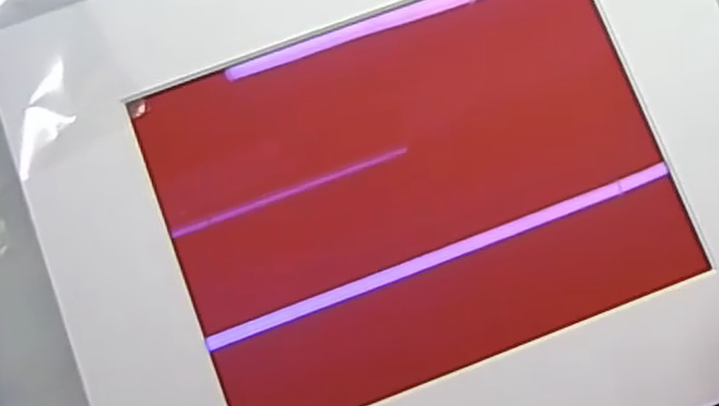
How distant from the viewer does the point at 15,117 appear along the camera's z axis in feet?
1.11

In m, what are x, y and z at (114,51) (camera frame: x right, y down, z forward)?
(-0.103, -0.063, 0.346)

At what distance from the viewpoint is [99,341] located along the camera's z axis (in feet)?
1.04

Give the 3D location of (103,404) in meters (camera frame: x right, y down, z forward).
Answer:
(-0.099, 0.079, 0.313)

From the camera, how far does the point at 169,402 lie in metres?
0.31

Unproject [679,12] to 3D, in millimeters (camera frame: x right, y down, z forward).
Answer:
(138, -81, 333)

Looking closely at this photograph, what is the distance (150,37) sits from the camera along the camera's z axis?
350 millimetres

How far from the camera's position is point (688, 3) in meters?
0.33

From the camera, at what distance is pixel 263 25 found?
0.35 metres

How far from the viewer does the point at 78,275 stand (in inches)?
12.62

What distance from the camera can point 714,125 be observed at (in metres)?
0.32

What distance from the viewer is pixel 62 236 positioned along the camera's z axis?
32.4 centimetres
